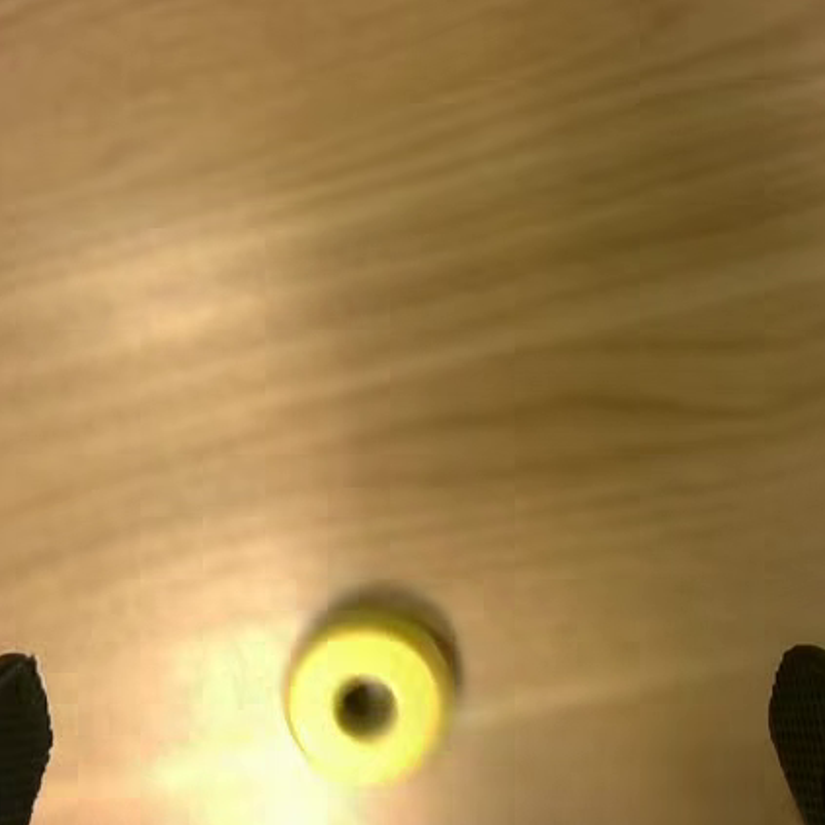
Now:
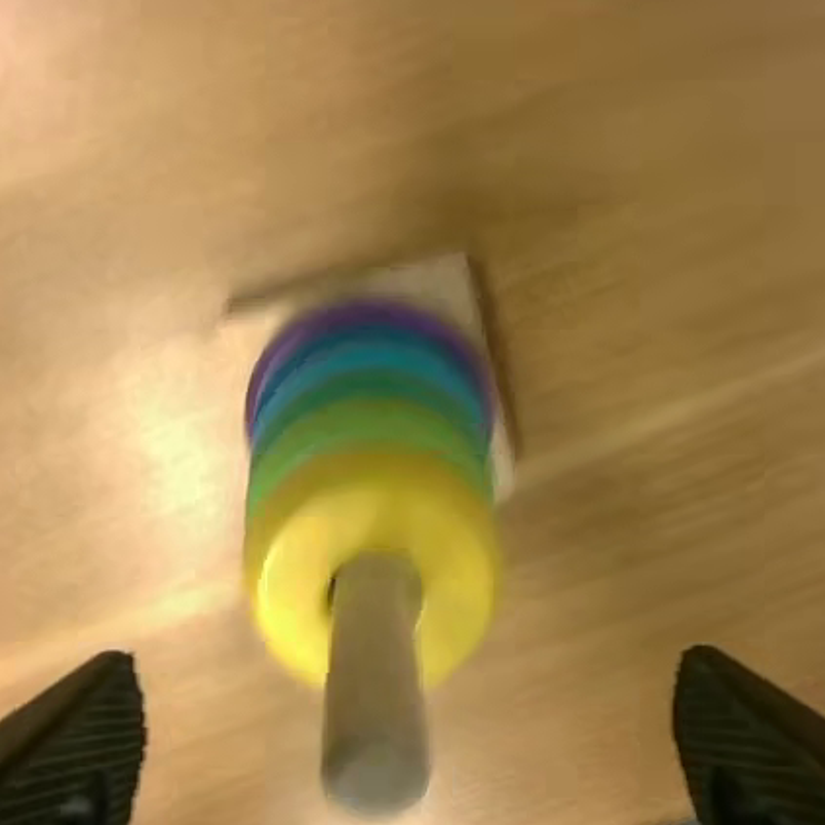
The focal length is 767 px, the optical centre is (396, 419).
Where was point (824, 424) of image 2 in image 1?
out of view
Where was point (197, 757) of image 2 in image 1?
out of view
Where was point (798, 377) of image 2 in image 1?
out of view
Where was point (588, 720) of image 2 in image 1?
out of view
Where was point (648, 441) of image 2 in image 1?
out of view
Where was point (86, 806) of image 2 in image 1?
on the gripper
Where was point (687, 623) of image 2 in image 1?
out of view
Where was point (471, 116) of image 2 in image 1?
out of view
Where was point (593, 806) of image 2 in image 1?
out of view
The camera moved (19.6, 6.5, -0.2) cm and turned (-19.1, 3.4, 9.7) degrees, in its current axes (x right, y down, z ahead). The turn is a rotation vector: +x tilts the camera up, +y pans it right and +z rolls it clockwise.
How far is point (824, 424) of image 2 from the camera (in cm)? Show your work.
Match in image 1: out of view, so can't triangulate
Depth by eye ≈ 28.4 cm
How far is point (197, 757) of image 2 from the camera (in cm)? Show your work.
Match in image 1: out of view, so can't triangulate
Depth by eye ≈ 31.6 cm
